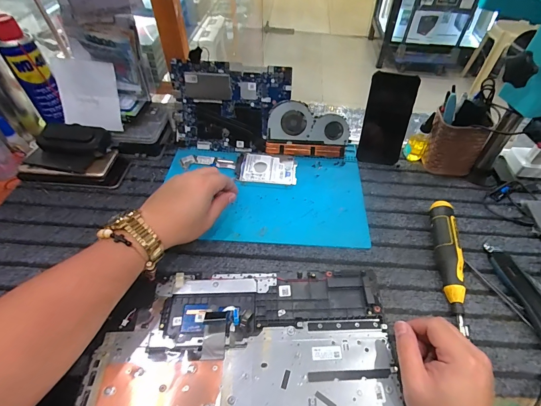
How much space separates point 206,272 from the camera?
45.6cm

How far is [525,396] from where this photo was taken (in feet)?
1.139

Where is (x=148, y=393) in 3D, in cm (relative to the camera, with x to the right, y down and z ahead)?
(-13.3, 20.9, 36.0)

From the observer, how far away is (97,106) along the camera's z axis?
1.913ft

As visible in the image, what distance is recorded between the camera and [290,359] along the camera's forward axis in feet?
1.231

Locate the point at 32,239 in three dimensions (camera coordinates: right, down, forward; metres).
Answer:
(-0.351, 0.054, 0.498)

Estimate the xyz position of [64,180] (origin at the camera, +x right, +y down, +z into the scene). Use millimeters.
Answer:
(-350, -39, 572)

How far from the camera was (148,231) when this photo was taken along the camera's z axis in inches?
15.47

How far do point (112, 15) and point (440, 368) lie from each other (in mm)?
657

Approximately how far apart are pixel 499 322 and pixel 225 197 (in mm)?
412

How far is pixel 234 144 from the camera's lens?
0.616 metres

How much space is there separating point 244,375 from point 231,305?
86 mm

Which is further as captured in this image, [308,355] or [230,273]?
[230,273]

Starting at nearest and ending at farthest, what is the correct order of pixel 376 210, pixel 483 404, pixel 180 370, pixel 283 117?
pixel 483 404 < pixel 180 370 < pixel 376 210 < pixel 283 117

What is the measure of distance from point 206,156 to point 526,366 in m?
0.580

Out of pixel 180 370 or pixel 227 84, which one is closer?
pixel 180 370

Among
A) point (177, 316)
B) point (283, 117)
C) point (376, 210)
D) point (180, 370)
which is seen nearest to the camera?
point (180, 370)

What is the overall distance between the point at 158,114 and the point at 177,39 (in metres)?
0.138

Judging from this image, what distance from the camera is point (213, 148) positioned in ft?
2.047

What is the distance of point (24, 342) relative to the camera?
0.991 feet

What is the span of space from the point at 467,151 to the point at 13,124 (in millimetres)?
838

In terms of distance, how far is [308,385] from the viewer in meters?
0.356

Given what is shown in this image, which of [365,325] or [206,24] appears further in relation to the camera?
[206,24]
